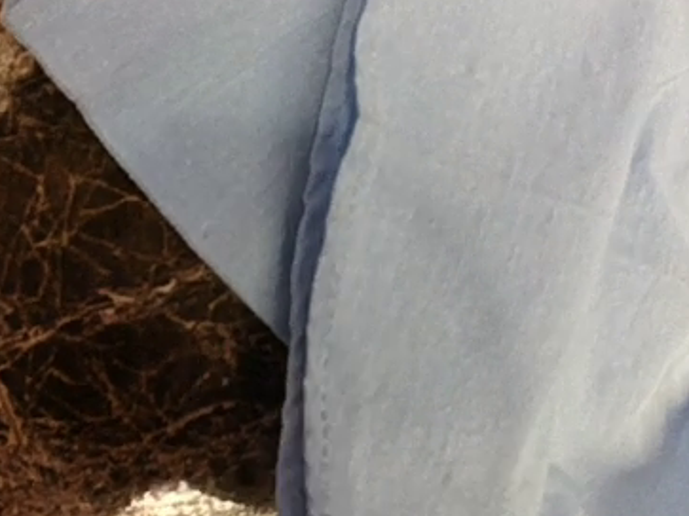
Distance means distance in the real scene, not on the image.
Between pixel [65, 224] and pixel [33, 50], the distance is 3 centimeters.
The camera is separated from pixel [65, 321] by 10 centimeters.
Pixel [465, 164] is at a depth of 13 centimeters.
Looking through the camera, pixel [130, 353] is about 11 centimeters away.
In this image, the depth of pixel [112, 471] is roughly 11 centimeters.
